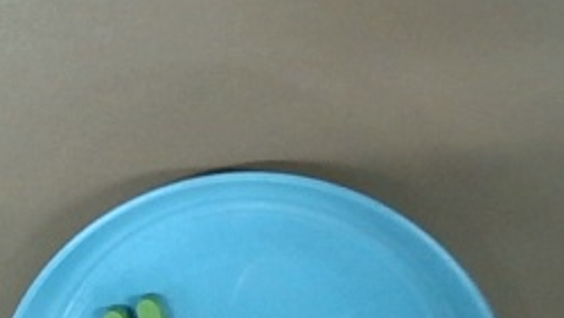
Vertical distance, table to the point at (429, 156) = 0.000 meters.
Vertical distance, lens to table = 0.341 meters.
